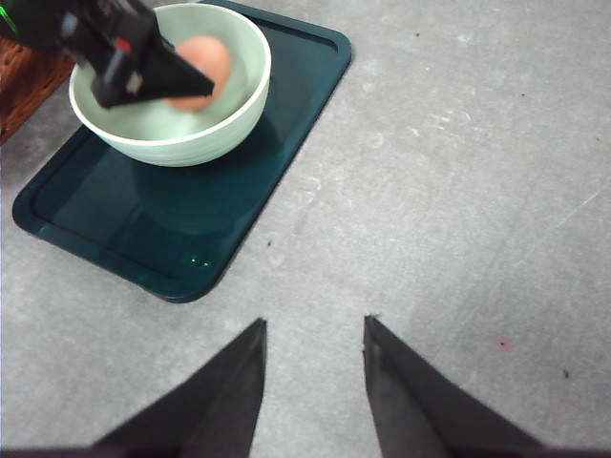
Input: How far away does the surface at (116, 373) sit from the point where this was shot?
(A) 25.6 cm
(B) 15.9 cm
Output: (A)
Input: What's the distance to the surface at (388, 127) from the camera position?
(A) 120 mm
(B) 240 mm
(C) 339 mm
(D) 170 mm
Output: (C)
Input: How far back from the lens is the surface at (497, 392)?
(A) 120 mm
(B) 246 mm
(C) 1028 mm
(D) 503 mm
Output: (B)
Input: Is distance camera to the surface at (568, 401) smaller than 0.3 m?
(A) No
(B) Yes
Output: (B)
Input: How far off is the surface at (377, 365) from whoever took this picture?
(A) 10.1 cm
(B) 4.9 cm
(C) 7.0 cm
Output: (A)
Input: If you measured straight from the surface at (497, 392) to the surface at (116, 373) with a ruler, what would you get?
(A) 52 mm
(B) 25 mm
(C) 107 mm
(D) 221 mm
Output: (D)
